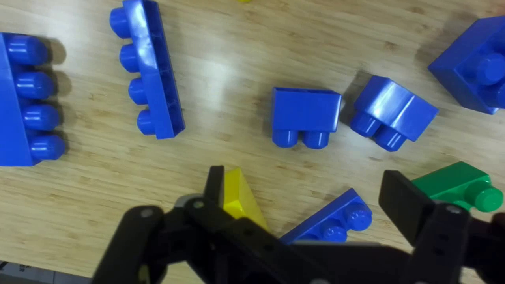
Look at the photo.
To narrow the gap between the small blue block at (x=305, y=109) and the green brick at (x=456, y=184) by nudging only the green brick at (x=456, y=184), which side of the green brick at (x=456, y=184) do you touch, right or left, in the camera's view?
Right

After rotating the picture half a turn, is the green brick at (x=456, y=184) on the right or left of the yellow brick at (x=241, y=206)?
Left

